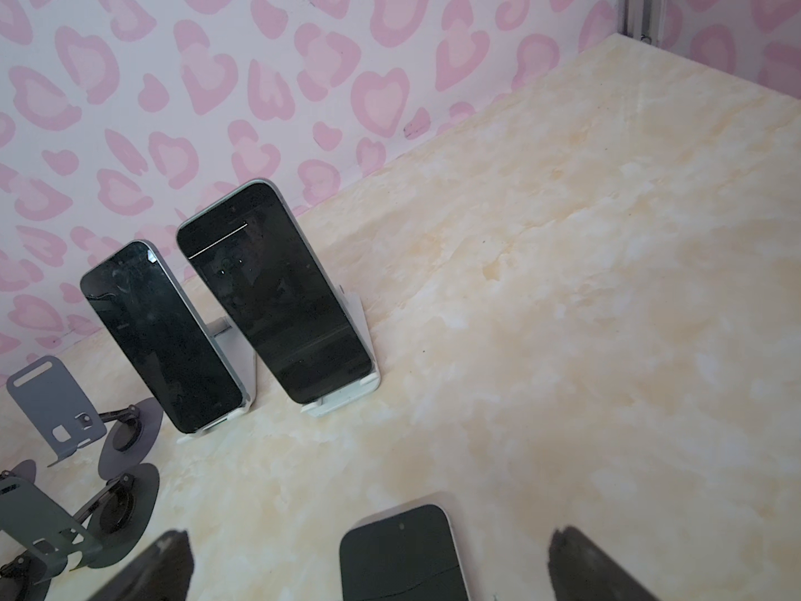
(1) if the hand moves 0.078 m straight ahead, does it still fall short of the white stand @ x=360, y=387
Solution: Yes.
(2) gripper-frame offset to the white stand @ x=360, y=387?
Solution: Left: 0.006 m, down: 0.072 m, forward: 0.178 m.
